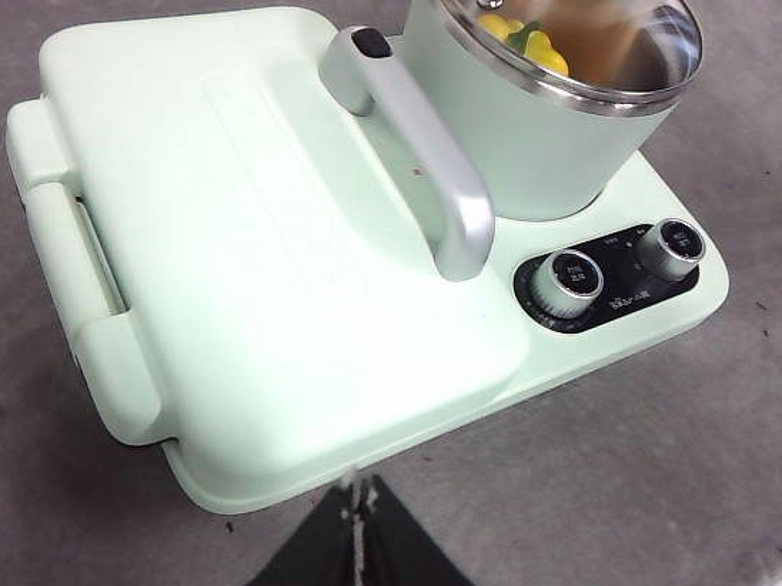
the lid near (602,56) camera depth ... 40.3 centimeters
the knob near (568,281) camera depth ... 33.9 centimeters
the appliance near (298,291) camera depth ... 28.0 centimeters
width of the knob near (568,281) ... 3.2 centimeters
